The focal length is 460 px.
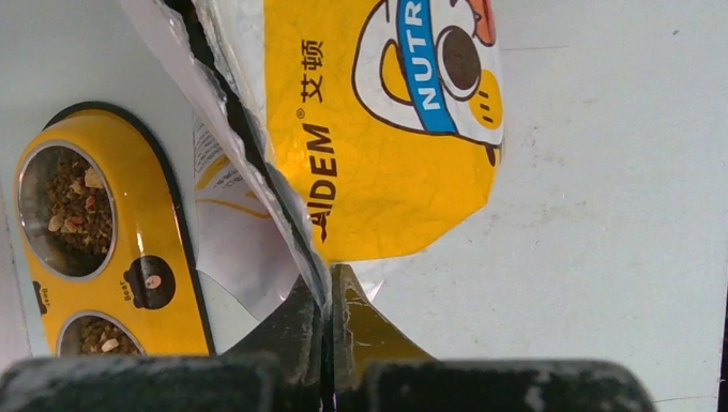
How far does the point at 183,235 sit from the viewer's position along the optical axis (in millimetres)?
434

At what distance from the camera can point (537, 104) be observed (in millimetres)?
321

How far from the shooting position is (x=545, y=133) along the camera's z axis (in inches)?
12.70

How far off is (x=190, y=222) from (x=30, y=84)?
25.3 cm

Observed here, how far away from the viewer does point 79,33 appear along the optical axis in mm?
448

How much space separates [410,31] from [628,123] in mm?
219

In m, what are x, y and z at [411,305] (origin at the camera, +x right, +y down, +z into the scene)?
(0.038, 0.081, 0.374)

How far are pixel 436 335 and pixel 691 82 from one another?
242 millimetres

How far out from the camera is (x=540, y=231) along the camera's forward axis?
0.333m

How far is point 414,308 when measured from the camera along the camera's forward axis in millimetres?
374

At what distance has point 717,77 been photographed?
28.7 centimetres

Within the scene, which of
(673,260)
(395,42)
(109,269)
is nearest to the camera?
(395,42)

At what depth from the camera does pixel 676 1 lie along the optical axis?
28.8cm

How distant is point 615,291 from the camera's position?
12.74 inches

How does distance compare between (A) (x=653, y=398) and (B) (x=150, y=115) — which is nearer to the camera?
(A) (x=653, y=398)

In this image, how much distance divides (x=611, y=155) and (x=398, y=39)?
8.80 inches

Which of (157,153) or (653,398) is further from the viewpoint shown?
(157,153)

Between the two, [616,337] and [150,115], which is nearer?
[616,337]

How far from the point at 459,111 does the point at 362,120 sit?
0.041 metres

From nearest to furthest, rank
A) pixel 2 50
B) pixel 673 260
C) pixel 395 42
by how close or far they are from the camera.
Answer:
pixel 395 42 → pixel 673 260 → pixel 2 50

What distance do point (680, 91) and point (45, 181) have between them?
0.548m

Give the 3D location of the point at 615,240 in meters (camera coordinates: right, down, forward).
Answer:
(0.169, 0.023, 0.319)

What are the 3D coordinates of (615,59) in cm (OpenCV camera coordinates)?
(15.9, -9.3, 30.3)
